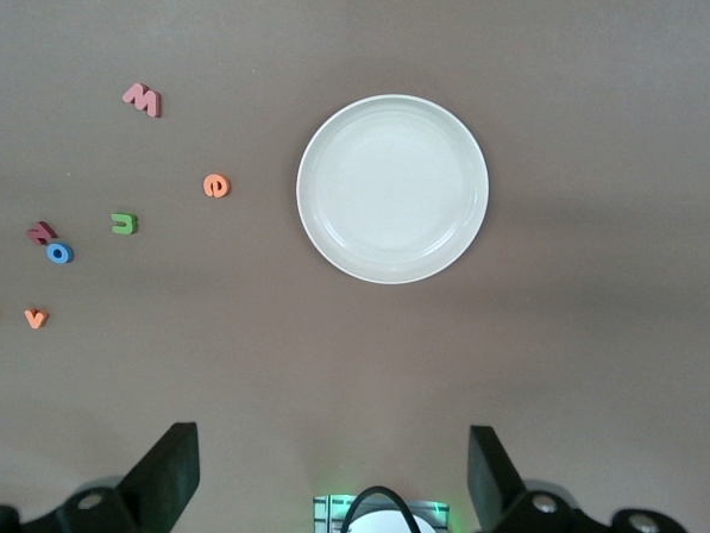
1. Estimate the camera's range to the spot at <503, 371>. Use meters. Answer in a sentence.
I'd say 0.571 metres.
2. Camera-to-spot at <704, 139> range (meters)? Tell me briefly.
Looks like 0.459 metres.
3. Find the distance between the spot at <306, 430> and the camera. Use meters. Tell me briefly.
Somewhere near 0.624 metres.
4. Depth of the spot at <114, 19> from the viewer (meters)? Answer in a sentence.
That's 0.459 metres.
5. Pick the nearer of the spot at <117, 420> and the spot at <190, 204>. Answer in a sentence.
It looks like the spot at <190, 204> is nearer.
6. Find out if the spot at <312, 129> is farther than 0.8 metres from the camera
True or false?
False
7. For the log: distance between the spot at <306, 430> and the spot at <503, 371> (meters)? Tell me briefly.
0.273 metres or so.
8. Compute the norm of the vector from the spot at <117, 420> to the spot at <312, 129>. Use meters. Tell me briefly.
0.483 metres or so.
